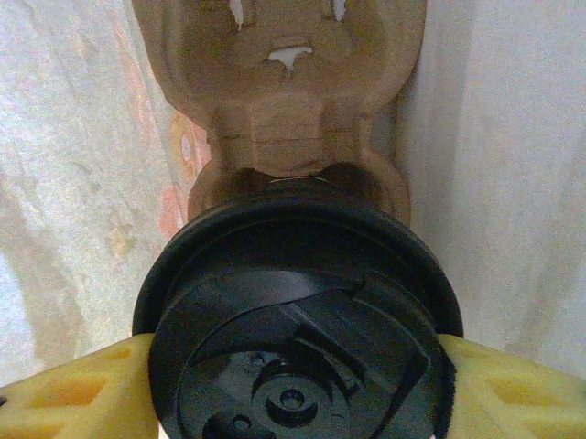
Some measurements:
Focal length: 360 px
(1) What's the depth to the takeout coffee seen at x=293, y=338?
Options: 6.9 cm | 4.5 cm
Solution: 6.9 cm
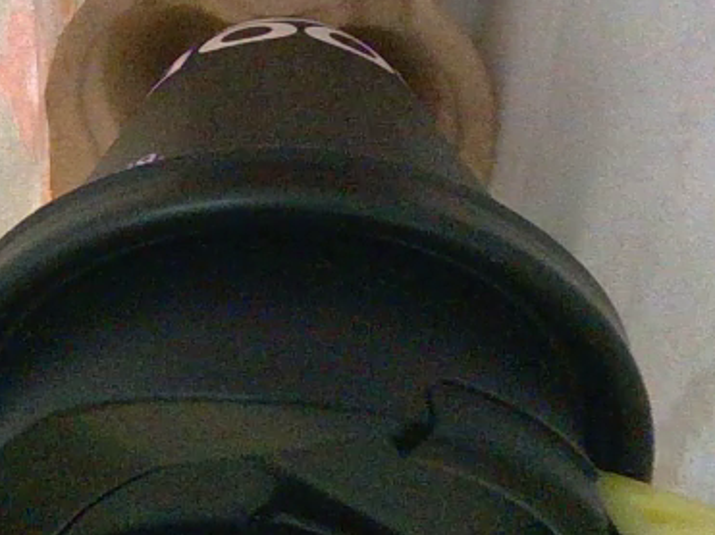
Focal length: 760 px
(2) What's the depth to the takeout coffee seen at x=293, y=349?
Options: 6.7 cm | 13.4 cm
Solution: 6.7 cm
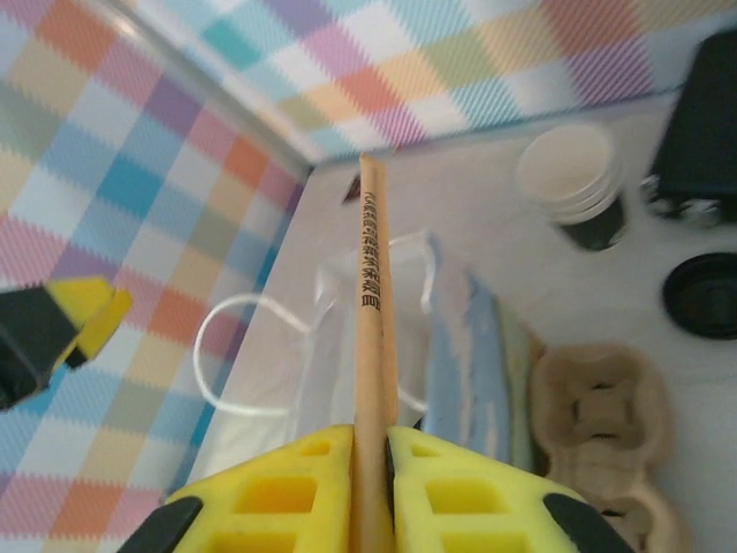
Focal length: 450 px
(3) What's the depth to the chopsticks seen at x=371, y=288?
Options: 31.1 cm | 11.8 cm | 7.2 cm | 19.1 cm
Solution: 11.8 cm
